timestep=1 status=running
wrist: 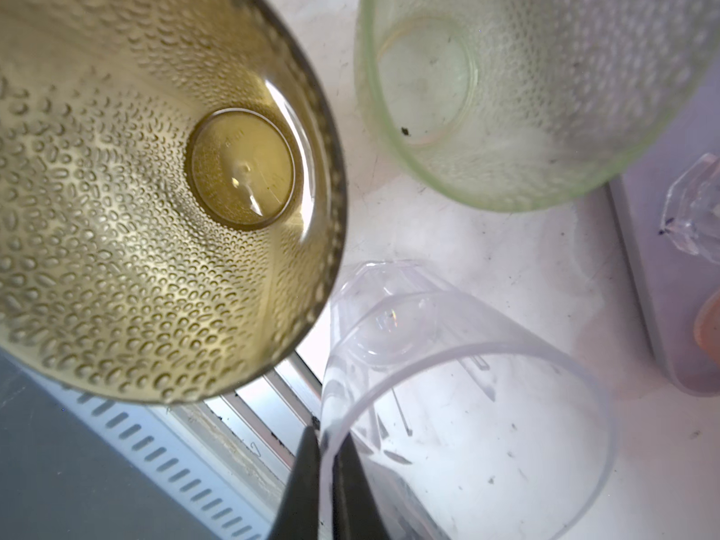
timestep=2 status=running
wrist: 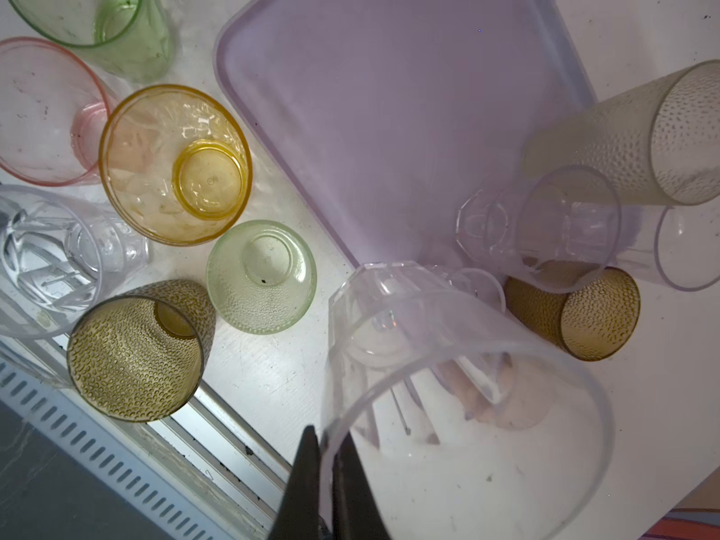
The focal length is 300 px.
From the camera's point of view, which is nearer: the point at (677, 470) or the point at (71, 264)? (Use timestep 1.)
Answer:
point at (71, 264)
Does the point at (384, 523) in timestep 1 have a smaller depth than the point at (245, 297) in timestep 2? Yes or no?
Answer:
yes
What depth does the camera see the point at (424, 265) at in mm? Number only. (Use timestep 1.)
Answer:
165
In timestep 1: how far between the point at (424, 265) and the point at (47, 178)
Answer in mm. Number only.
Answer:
150
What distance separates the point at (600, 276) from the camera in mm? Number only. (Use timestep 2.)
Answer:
262
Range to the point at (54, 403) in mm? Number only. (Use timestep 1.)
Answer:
159
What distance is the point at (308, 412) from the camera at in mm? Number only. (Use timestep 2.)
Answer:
306
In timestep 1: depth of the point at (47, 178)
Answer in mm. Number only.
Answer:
66
